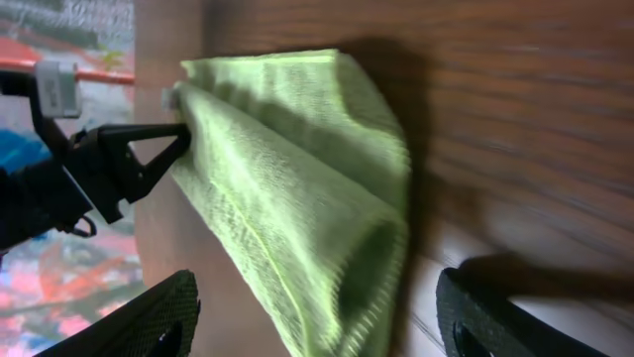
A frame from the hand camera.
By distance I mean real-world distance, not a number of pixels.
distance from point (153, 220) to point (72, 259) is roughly 79.9cm
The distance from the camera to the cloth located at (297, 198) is 11.4cm.
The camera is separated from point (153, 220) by 59.3cm.
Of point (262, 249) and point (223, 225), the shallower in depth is point (262, 249).
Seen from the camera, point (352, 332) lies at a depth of 10.5cm.
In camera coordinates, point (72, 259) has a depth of 112.7cm.
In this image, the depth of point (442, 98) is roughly 9.4cm.
